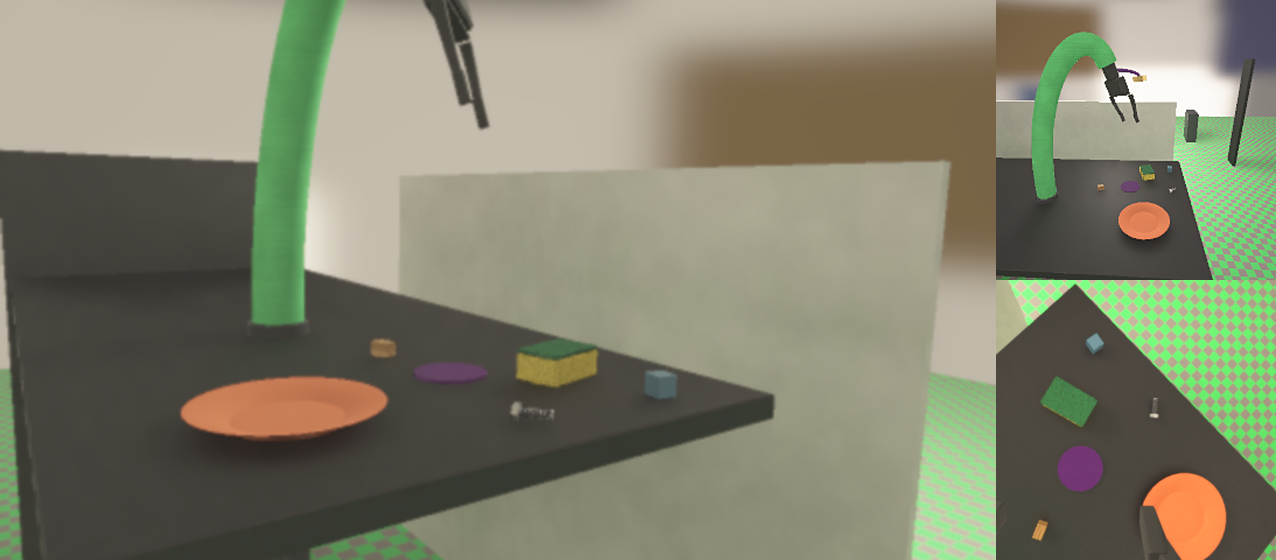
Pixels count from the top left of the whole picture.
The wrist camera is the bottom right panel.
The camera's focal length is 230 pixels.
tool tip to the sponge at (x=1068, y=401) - 29 cm
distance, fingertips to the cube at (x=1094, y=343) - 36 cm
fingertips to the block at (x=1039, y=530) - 11 cm left; 21 cm down; 22 cm forward
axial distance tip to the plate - 29 cm
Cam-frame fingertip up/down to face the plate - down
